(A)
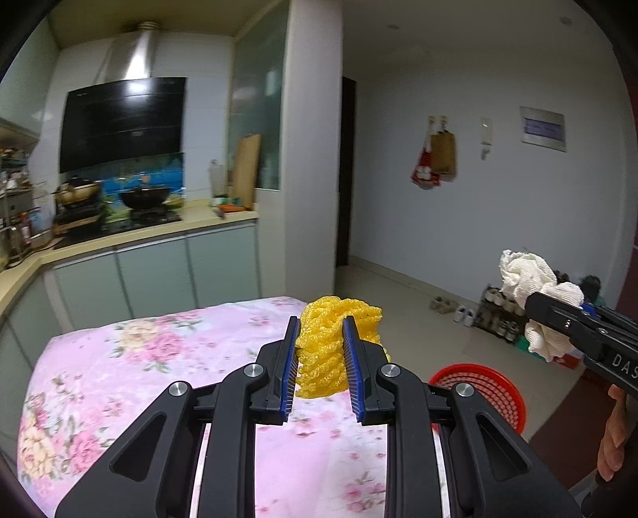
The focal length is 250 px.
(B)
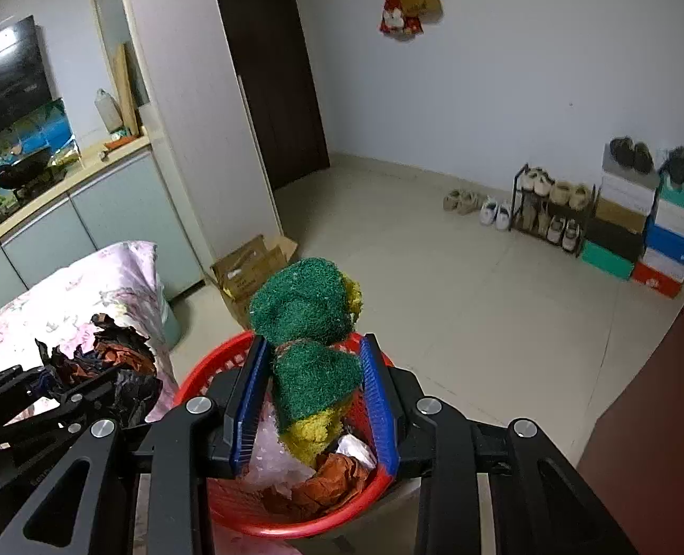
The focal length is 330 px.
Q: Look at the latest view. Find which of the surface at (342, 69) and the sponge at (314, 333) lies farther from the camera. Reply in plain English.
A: The surface at (342, 69) is farther.
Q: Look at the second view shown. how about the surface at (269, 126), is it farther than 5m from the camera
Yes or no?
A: no
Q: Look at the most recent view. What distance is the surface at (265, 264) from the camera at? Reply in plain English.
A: Depth: 1.162m.
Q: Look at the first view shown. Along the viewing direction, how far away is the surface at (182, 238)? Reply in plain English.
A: Estimated at 1.027m.
